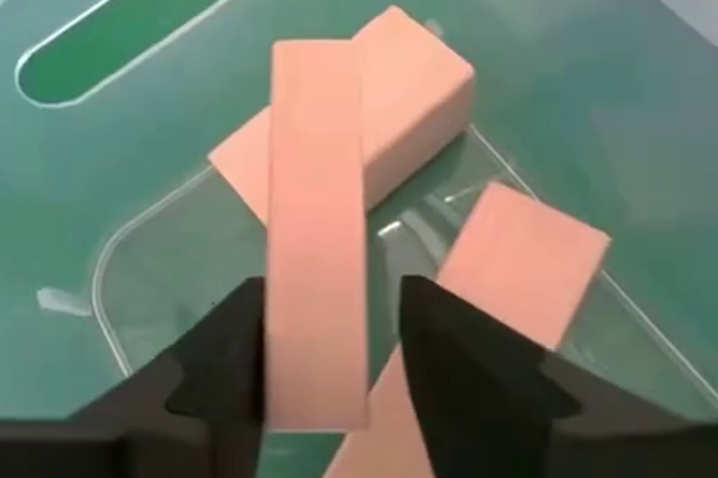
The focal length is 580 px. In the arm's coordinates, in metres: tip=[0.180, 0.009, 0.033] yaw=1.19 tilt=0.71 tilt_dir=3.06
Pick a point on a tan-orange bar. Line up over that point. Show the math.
Tan-orange bar: at (314, 215)
Spot straight below the gripper: (331, 299)
Error right in the image ~ 0.001 m
Error up in the image ~ 0.011 m
Image right, in the arm's axes = (cos(yaw), sin(yaw)) = (cos(1.19), sin(1.19)) = (0.372, 0.928)
Image up, in the arm's axes = (-sin(yaw), cos(yaw)) = (-0.928, 0.372)
Move = error right * image right + error up * image up = 0.001 * (0.372, 0.928) + 0.011 * (-0.928, 0.372) = (-0.010, 0.005) m
Goal = tip + move = (0.180, 0.009) + (-0.010, 0.005) = (0.170, 0.014) m
Distance to move = sqrt((-0.010)**2 + 0.005**2) = 0.011 m
Lined up already (within 0.02 m)? 0.011 < 0.02, so yes
